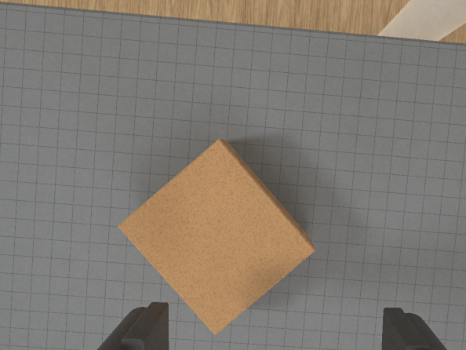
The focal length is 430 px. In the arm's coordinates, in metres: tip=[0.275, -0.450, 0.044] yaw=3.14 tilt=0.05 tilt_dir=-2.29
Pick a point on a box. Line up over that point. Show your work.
Box: pixel (218, 235)
Spot straight below the gripper: (272, 274)
Offset right in the picture ≈ -0.026 m
Offset up in the picture ≈ 0.029 m
Picture right, in the arm's axes = (cos(yaw), sin(yaw)) = (cos(3.14), sin(3.14)) = (-1.000, 0.002)
Picture up, in the arm's axes = (-sin(yaw), cos(yaw)) = (-0.002, -1.000)
Move = offset right · picture right + offset up · picture up = -0.026 · (-1.000, 0.002) + 0.029 · (-0.002, -1.000) = (0.026, -0.029) m
Goal = tip + move = (0.275, -0.450) + (0.026, -0.029) = (0.301, -0.479) m
Distance to move = √(0.026² + (-0.029)²) = 0.039 m
Lined up already (within 0.02 m)? 0.039 ≥ 0.02, so no
